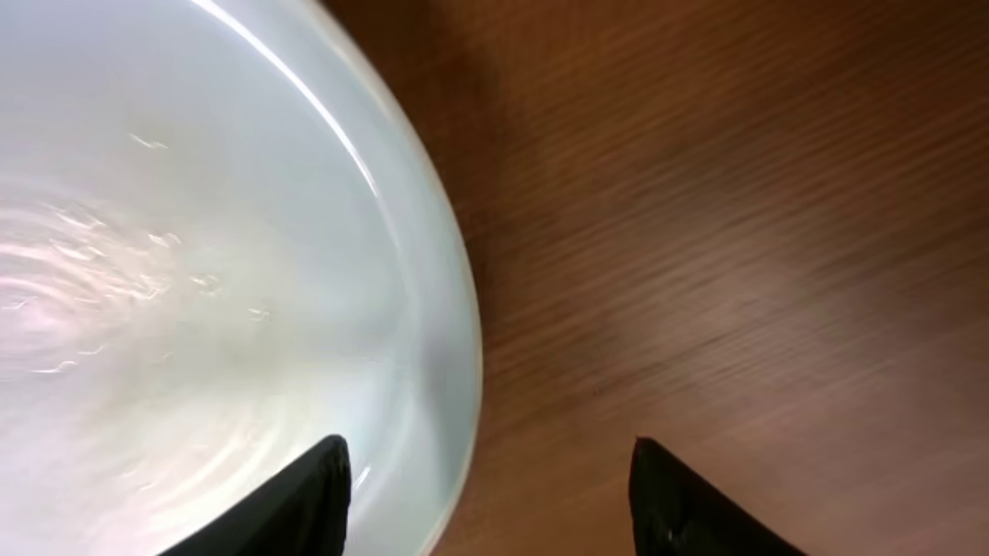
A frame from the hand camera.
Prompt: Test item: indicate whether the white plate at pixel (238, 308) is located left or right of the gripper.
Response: From what I can see, left.

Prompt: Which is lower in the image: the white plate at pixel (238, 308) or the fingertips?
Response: The fingertips are lower in the image.

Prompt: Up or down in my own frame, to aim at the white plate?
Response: Go up.

